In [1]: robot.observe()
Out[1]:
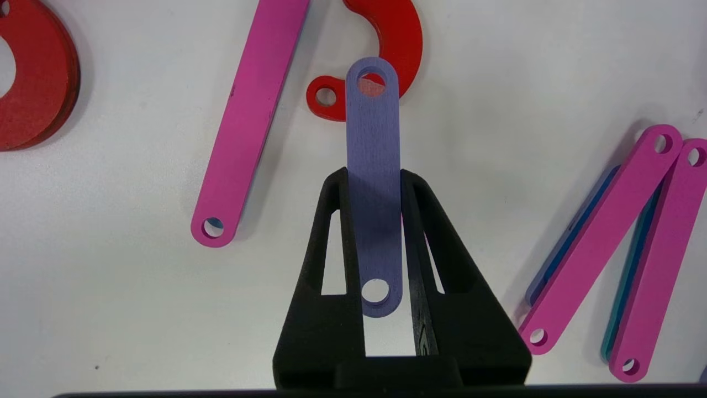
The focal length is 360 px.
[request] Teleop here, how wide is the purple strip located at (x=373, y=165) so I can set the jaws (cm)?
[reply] roughly 1.8 cm
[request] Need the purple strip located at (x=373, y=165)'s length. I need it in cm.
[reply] roughly 8.9 cm
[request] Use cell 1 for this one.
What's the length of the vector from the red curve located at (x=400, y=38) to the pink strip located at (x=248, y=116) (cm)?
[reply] roughly 7.8 cm
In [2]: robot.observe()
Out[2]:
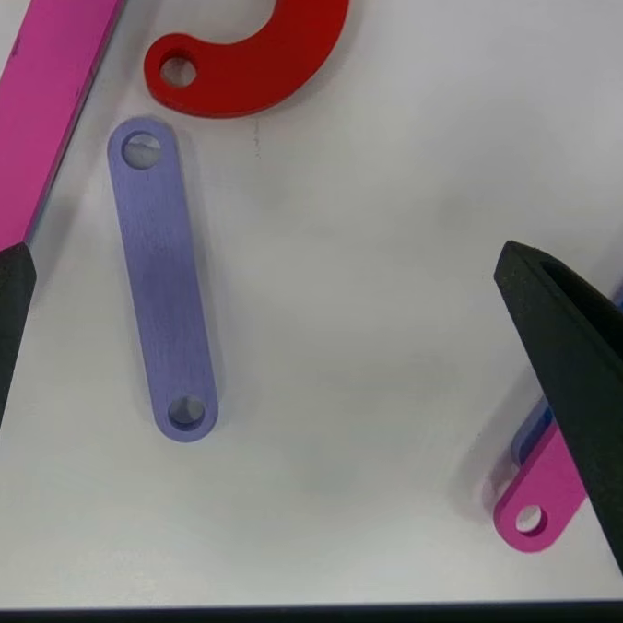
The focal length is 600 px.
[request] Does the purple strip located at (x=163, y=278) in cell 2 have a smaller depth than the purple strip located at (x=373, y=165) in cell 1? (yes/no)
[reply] no
